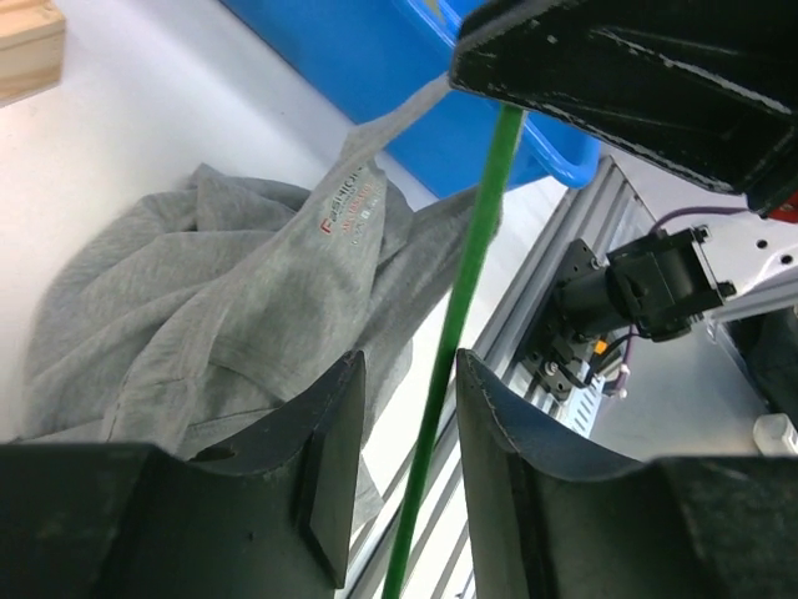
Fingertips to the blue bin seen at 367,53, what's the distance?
27.2 centimetres
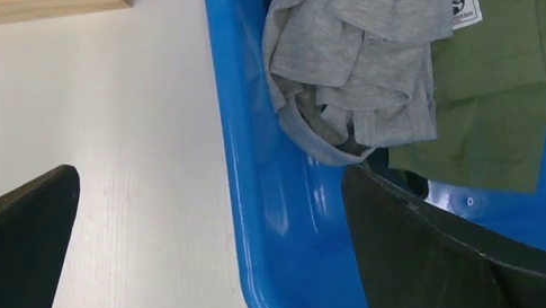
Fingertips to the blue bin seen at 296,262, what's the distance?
18.1 centimetres
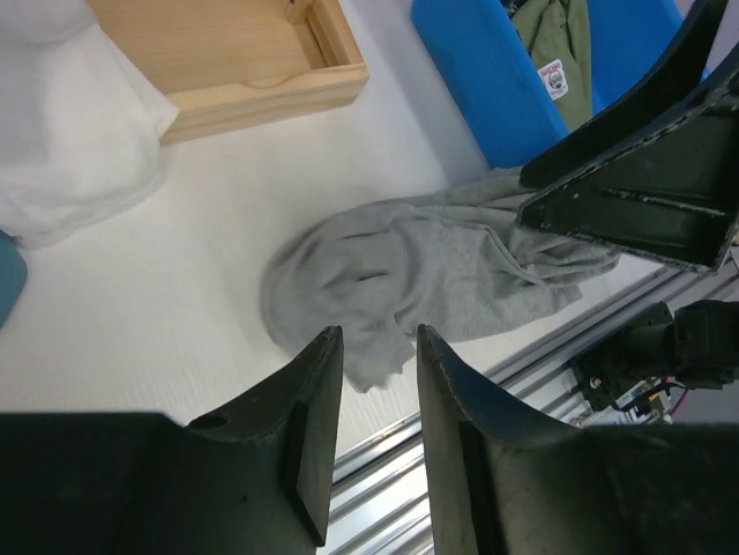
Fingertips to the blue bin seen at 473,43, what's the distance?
42.4 centimetres
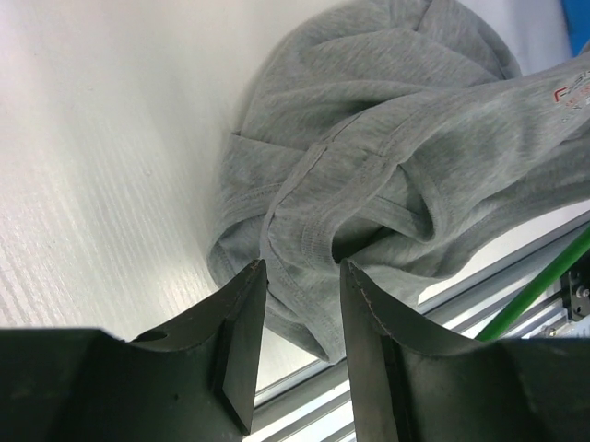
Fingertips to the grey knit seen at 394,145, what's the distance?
7.6 centimetres
